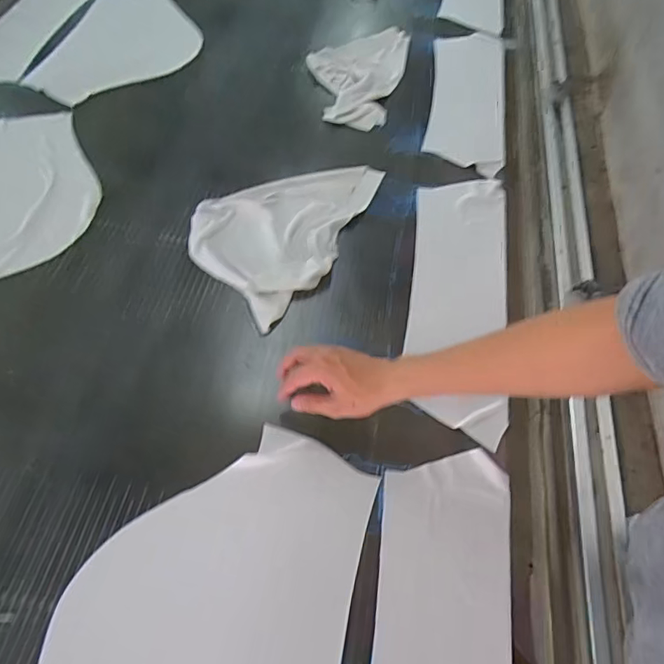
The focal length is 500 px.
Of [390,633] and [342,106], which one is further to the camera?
[342,106]

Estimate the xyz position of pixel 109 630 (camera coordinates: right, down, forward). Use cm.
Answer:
(-22.4, 30.1, 50.7)

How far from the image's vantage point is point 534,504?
61.3cm

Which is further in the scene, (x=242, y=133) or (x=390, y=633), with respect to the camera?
(x=242, y=133)

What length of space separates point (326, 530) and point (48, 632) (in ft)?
0.956

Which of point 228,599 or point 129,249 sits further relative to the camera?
point 129,249

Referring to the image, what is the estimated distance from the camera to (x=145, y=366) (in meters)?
0.687

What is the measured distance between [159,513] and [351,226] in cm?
49.7

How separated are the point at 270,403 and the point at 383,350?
0.173 metres

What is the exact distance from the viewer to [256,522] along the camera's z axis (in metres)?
0.568

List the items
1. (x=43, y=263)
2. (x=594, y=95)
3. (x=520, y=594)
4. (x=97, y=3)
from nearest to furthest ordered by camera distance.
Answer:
(x=43, y=263) < (x=520, y=594) < (x=97, y=3) < (x=594, y=95)

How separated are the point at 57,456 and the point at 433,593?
0.469 metres

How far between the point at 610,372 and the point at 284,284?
0.433 metres

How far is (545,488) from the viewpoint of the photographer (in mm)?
611

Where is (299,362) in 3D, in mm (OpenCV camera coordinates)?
(-39, 37, 608)

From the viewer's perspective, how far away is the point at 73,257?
752 mm

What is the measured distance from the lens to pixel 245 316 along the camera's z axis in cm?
71.2

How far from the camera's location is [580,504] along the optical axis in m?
0.599

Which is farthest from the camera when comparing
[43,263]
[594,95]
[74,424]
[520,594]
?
[594,95]

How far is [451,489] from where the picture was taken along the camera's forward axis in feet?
1.958

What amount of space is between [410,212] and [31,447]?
64.0 cm

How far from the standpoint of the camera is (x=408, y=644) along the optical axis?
55.0 centimetres

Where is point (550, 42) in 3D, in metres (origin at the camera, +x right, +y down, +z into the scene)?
(0.488, -0.648, 1.124)
